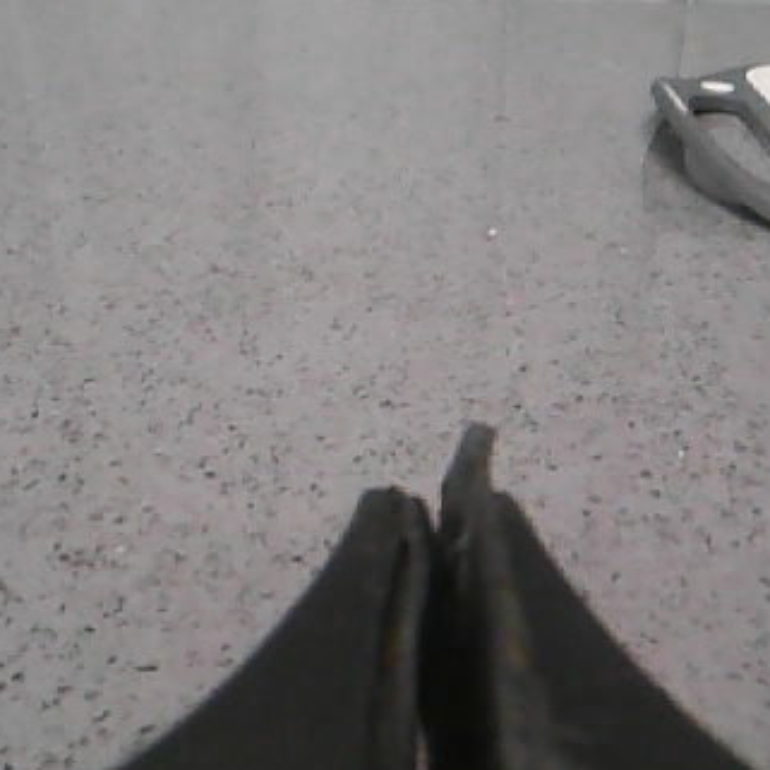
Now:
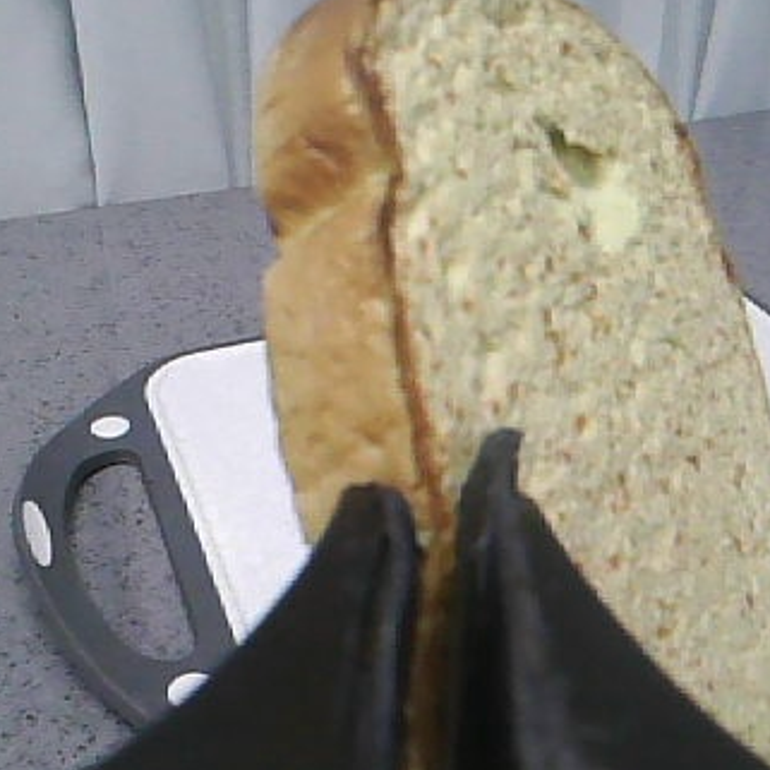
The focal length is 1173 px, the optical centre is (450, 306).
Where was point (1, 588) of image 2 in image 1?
[627, 147]
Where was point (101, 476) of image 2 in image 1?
[708, 116]
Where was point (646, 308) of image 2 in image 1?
out of view
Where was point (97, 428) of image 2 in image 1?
[707, 85]
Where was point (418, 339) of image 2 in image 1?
out of view
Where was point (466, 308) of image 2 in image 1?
out of view
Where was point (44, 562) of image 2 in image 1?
[680, 111]
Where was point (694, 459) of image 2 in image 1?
out of view
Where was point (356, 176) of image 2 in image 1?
out of view
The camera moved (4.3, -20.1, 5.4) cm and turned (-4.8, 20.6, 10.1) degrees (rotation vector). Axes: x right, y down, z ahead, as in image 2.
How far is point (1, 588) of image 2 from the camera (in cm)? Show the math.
Match in image 1: (627, 147)
Lens distortion: small
Corrected for the turn = (627, 147) rotated by (4.8, -20.6, -10.1) degrees = (161, 50)
Shift in y = 50 - 588 = -538 px
Pixels from centre = 50 - 306 = -256 px
Depth = (focal length × move down - pixels from centre × move ahead) / shift = (1173 × (-20.1) - (-256) × 5.4) / (-538) = (-23577.3 - (-1382.4)) / (-538) = -22194.9 / (-538) = 41.3 cm
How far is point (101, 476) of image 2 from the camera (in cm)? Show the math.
Match in image 1: (708, 116)
Lens distortion: small
Corrected for the turn = (708, 116) rotated by (4.8, -20.6, -10.1) degrees = (237, 10)
Shift in y = 10 - 476 = -466 px
Pixels from centre = 10 - 306 = -296 px
Depth = (focal length × move down - pixels from centre × move ahead) / shift = (1173 × (-20.1) - (-296) × 5.4) / (-466) = (-23577.3 - (-1598.4)) / (-466) = -21978.9 / (-466) = 47.2 cm
